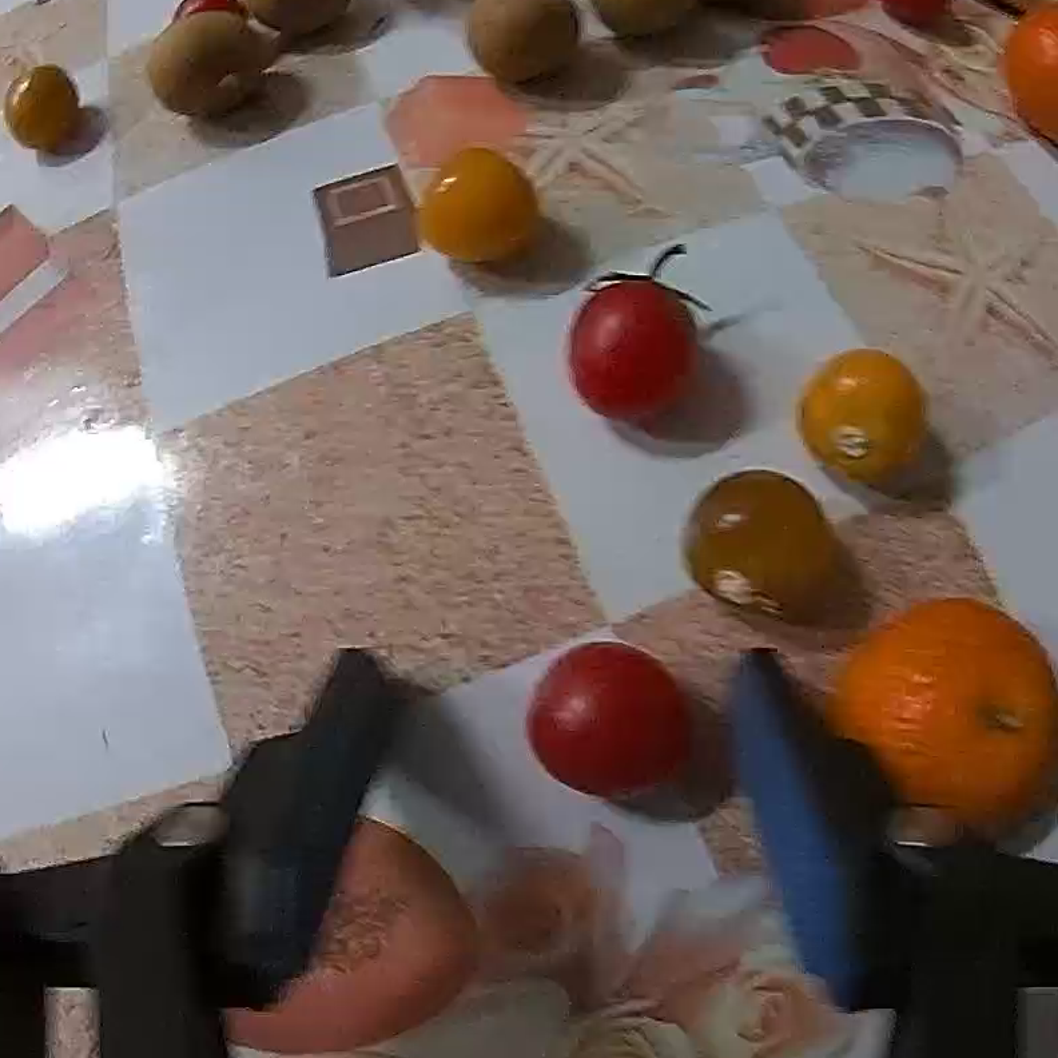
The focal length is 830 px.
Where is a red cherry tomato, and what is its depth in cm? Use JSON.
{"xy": [611, 714], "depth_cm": 10.6}
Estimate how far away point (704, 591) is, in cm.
12.2
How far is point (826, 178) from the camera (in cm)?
16.4
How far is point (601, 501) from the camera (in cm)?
13.7
